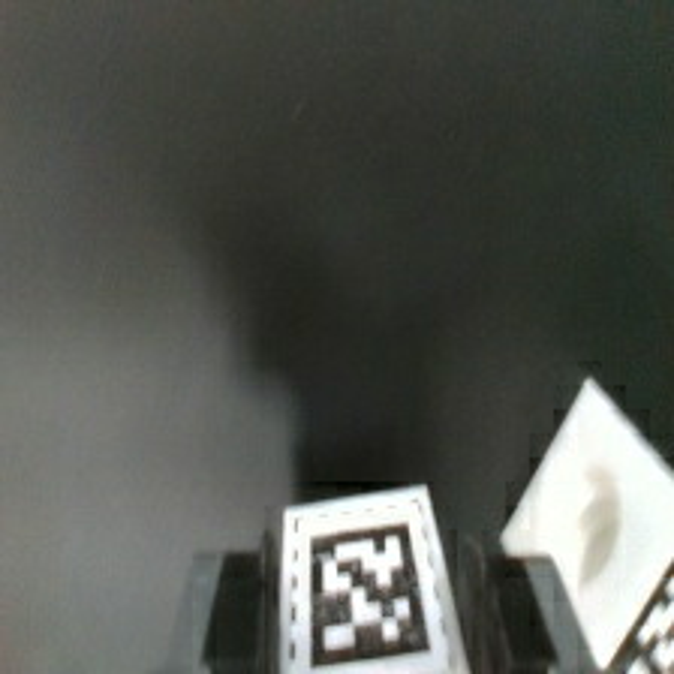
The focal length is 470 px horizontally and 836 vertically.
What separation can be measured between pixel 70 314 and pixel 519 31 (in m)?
0.093

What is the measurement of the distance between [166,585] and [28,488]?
0.099 feet

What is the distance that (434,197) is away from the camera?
0.325ft

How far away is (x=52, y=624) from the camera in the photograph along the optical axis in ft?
0.344

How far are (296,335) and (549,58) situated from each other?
0.061 m

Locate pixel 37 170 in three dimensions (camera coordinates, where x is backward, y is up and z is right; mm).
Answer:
(-87, 17, -55)

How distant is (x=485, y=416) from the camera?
0.112 m

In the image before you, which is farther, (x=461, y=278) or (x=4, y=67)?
(x=461, y=278)

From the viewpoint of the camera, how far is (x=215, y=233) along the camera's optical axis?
9.4cm

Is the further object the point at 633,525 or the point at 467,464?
the point at 467,464

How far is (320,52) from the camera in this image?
90 mm

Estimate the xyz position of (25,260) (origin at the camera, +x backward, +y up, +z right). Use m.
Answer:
(-0.089, 0.008, -0.059)

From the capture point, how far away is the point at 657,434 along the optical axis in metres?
0.121

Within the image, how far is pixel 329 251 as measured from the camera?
9.8 centimetres

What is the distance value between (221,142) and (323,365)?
33 millimetres

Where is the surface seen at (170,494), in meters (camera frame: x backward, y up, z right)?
(-0.103, -0.020, -0.037)

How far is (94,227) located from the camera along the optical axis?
0.090 metres

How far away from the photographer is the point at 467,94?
9.6 centimetres

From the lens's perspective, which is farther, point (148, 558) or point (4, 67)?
point (148, 558)

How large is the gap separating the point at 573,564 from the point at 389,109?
0.217 feet

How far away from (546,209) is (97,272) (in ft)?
0.303
